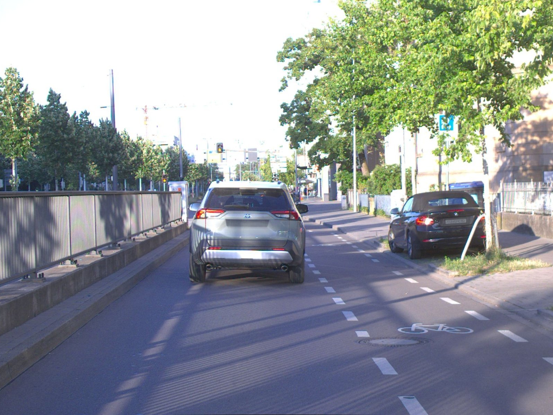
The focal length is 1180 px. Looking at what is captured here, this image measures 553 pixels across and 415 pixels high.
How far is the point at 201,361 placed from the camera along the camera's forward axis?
1037cm

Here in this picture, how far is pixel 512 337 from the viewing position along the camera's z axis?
476 inches

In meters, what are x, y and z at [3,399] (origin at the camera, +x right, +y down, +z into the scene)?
(-1.94, 1.36, 8.43)

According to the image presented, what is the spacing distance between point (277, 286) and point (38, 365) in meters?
8.86

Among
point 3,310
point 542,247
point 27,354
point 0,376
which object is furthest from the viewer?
point 542,247

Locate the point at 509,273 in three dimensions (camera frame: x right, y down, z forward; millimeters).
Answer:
(3879, 1083, 19758)

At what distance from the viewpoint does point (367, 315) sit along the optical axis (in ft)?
46.5

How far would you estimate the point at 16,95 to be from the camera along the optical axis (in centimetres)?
4738

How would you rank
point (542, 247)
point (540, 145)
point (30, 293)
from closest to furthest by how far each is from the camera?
point (30, 293)
point (542, 247)
point (540, 145)

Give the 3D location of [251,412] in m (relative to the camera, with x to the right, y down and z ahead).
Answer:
(-0.17, 1.37, 7.99)

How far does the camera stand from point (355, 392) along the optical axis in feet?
29.3

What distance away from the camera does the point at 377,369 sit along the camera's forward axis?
9966 mm

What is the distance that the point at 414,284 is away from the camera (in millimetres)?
19099

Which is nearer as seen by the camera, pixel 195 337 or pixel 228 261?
pixel 195 337

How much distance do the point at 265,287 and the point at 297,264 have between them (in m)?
0.66

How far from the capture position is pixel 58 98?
5708cm

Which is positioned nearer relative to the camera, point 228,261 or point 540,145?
point 228,261

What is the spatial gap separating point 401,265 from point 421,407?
16108 millimetres

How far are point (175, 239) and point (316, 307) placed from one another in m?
14.8

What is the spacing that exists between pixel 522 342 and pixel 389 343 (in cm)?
132

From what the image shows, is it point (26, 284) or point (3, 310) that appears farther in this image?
point (26, 284)

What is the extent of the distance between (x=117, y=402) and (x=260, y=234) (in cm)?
960

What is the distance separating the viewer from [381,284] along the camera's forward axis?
19171 mm
